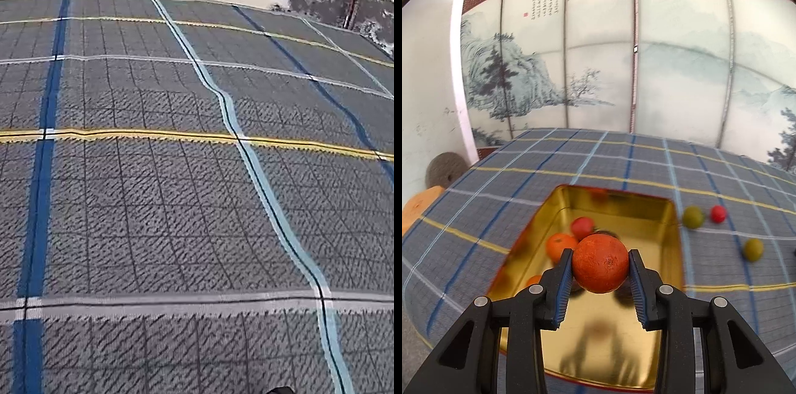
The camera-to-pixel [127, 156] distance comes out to 7.4 in.
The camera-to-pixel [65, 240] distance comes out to 5.6 in.
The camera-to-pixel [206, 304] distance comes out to 5.3 in.
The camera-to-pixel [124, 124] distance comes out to 8.3 in.
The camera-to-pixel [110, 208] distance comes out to 6.4 in.
